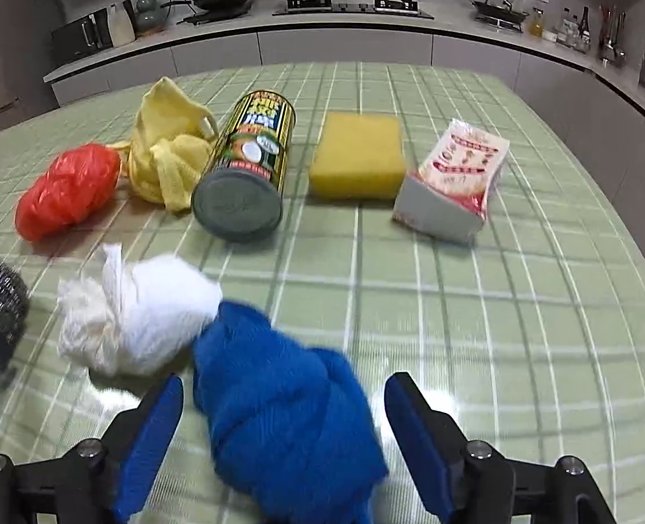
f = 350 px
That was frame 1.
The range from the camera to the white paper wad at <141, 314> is 12.7 centimetres.
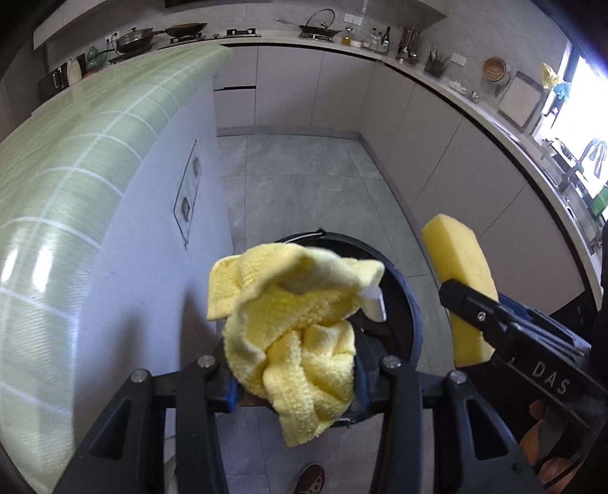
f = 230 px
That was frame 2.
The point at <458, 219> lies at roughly 89.0 centimetres from the camera.
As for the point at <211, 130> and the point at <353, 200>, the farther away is the point at <353, 200>.
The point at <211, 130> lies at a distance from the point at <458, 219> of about 106.1 centimetres.
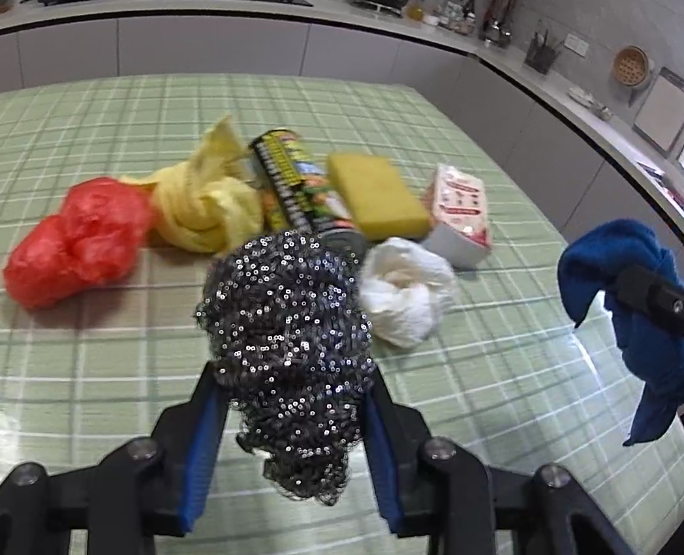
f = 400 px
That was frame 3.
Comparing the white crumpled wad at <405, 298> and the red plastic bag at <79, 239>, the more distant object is the white crumpled wad.
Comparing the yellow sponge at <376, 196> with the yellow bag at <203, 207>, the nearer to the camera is the yellow bag.
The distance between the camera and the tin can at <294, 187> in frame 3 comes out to 25.4 centimetres.
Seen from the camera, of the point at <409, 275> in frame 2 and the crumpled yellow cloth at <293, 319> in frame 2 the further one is the point at <409, 275> in frame 2.
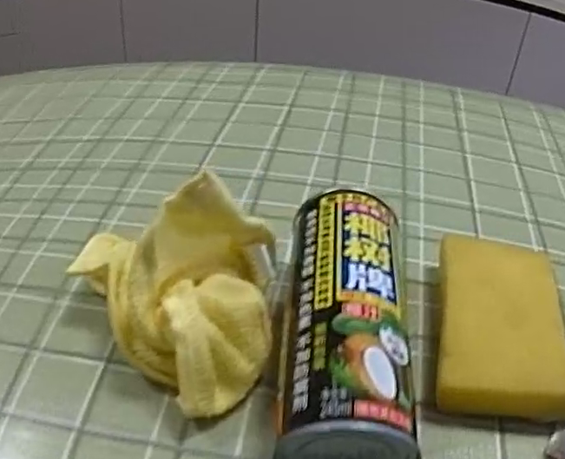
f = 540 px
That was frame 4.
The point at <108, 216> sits 31.7 centimetres from the camera.
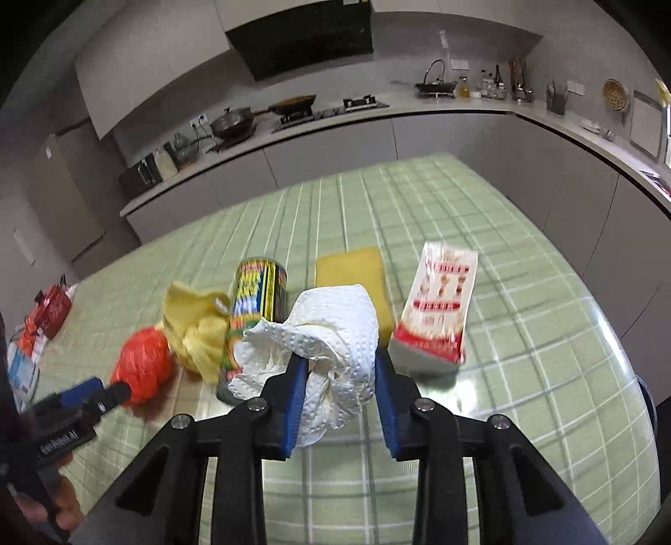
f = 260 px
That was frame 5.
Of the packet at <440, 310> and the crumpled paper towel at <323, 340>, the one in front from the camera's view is the crumpled paper towel.
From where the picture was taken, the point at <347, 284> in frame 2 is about 8.8 centimetres away.
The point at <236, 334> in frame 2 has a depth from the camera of 7.5 centimetres.
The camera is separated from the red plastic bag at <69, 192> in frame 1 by 18.9 centimetres.
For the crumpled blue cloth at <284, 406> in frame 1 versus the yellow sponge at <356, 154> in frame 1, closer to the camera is the crumpled blue cloth.
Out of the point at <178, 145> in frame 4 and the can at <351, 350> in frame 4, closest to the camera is the can at <351, 350> in frame 4.
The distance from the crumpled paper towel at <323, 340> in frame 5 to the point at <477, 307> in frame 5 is 15.6 centimetres.
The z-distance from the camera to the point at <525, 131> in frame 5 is 104.9 centimetres.
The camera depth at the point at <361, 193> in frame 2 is 142.1 centimetres.
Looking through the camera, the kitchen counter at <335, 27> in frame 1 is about 127.9 centimetres away.
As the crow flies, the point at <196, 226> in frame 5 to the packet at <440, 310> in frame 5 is 48.6 centimetres.
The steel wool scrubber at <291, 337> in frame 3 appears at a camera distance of 9.6 centimetres.
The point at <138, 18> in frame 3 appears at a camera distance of 111.6 centimetres.
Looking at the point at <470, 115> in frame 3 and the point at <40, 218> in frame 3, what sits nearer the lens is the point at <40, 218> in frame 3.
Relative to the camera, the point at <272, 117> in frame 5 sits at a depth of 158.7 centimetres.
